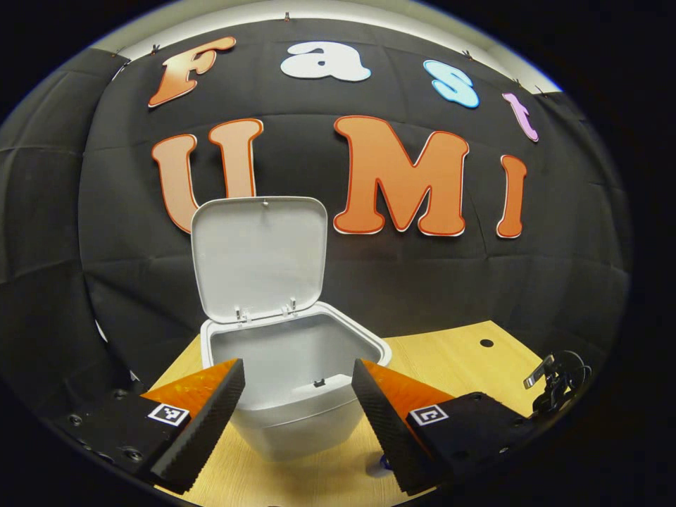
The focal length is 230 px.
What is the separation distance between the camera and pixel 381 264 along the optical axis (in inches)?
22.66

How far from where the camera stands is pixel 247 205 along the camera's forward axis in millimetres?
279

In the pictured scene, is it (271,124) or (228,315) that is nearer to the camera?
(228,315)

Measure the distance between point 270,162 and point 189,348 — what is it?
2.300 feet

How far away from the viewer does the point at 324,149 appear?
46.0cm

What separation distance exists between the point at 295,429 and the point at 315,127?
61.7 cm

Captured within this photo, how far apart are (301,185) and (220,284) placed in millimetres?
304

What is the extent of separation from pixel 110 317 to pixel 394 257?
93.8 cm

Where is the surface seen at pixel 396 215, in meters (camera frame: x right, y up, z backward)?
(0.141, 0.103, -0.523)

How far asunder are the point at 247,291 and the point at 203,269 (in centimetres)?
8.2

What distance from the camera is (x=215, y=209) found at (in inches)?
10.09

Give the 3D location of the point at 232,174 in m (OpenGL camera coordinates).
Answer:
(-0.231, 0.206, -0.441)

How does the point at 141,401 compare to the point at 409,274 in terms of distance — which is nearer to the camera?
the point at 141,401

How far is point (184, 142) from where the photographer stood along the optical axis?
40.1 cm

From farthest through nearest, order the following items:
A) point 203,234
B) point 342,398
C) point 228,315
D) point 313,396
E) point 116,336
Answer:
1. point 116,336
2. point 228,315
3. point 203,234
4. point 342,398
5. point 313,396

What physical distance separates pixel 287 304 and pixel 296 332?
6.9cm

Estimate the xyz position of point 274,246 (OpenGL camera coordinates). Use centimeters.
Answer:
(-9.4, 1.3, -32.7)

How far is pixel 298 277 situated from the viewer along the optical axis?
14.53 inches

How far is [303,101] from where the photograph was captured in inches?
16.45

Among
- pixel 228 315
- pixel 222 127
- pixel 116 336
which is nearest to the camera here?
pixel 228 315

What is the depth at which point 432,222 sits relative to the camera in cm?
54.4

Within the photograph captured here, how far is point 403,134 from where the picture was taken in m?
0.46

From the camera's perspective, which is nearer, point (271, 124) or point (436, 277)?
point (271, 124)
